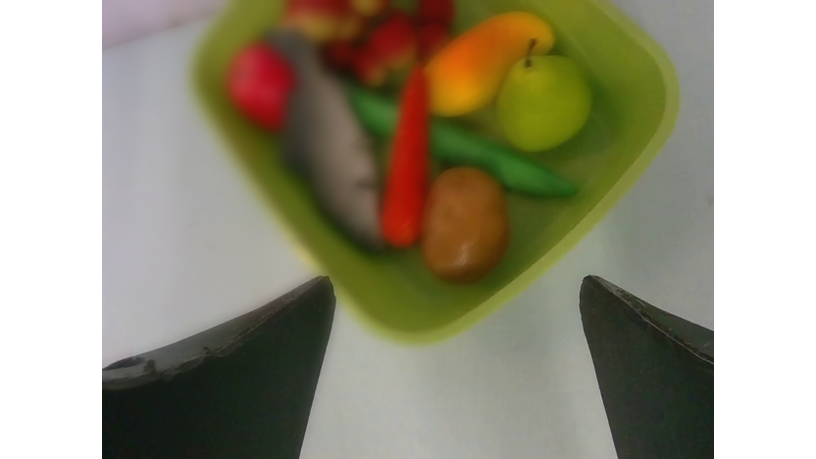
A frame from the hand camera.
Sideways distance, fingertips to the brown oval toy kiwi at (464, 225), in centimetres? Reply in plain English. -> Around 0.5 cm right.
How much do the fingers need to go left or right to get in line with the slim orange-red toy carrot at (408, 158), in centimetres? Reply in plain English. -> 3.9 cm left, more or less.
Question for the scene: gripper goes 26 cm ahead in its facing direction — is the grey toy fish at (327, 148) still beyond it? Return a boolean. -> False
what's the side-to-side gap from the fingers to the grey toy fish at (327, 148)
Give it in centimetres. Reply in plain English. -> 10.8 cm left, more or less.
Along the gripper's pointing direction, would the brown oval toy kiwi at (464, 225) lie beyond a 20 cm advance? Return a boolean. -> False
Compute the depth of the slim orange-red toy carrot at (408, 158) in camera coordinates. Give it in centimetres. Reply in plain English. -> It's about 33.9 cm away.
